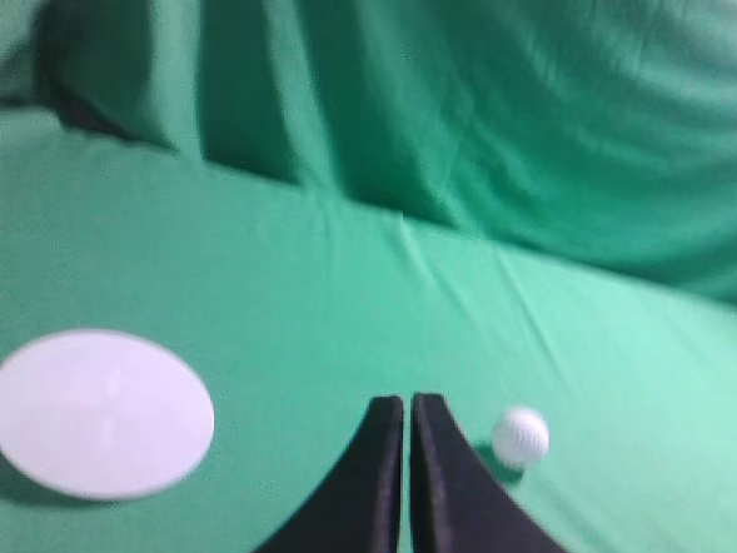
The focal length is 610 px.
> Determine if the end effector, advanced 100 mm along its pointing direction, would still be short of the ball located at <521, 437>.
Yes.
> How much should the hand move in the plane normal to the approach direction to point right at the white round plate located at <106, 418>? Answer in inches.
The alignment correction needed for the white round plate located at <106, 418> in the gripper frame is 6.6 in to the left and 4.9 in down.
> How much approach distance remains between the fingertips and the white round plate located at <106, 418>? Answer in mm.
Estimated 194 mm.
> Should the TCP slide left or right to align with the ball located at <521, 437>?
From what I can see, right.
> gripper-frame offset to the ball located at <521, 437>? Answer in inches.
The fingertips will meet the ball located at <521, 437> after a gripper-frame move of 3.1 in to the right, 7.2 in down and 10.2 in forward.
